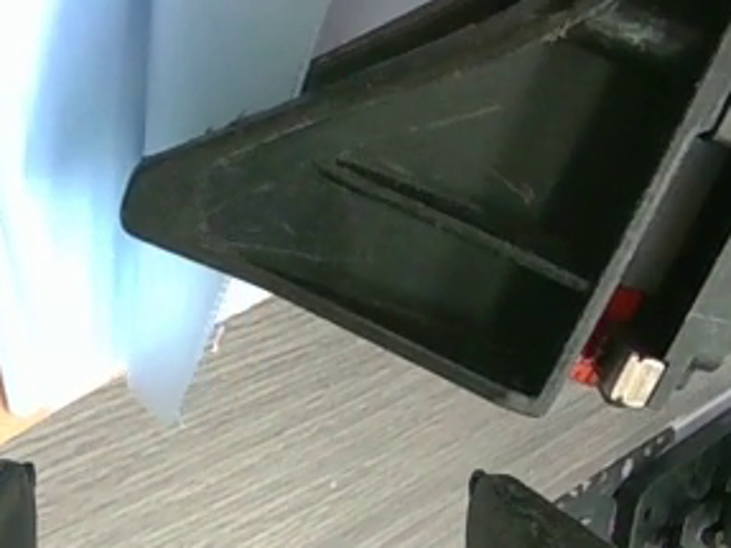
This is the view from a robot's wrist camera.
the spot at (59,544) depth: 239 mm
nearer of the spot at (143,67) and the spot at (556,159): the spot at (556,159)
the spot at (449,220) distance to camera: 185 mm
closest to lens, the spot at (650,523) or the spot at (500,368): the spot at (500,368)
